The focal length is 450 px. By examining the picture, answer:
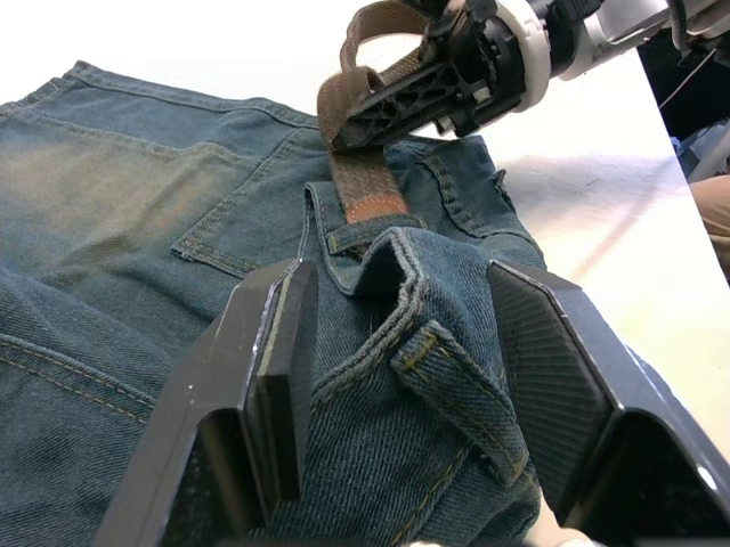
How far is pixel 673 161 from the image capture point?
29.3 cm

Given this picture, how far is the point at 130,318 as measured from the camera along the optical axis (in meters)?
0.195

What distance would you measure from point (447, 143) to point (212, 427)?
0.244 meters

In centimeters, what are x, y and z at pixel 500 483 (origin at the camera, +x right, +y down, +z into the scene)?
(3.4, 5.2, 10.8)

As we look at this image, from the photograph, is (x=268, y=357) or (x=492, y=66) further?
(x=492, y=66)

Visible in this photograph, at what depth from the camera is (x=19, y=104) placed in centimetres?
32.3

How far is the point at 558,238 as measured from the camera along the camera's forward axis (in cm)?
23.7

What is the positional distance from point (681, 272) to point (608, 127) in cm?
14.6

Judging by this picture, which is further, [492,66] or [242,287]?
[492,66]

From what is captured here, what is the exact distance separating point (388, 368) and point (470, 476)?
3.5 centimetres

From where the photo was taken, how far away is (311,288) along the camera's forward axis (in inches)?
3.36

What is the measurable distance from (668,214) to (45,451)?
0.315 m

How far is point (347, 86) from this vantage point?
25.2 cm

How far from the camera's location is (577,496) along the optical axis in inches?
2.56

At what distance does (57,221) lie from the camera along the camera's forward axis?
24.6cm

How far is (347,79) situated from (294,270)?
0.667ft

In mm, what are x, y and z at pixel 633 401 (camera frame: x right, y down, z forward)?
(35, 17, 56)

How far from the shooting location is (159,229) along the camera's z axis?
23.7 centimetres

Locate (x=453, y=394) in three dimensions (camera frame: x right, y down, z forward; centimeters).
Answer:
(2.0, 2.8, 9.9)

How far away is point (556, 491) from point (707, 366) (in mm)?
165

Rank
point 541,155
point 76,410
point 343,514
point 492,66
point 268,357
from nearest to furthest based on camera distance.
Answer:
point 268,357
point 343,514
point 76,410
point 492,66
point 541,155

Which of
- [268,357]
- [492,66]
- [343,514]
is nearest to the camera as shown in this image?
[268,357]

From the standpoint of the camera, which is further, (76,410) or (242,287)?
(76,410)
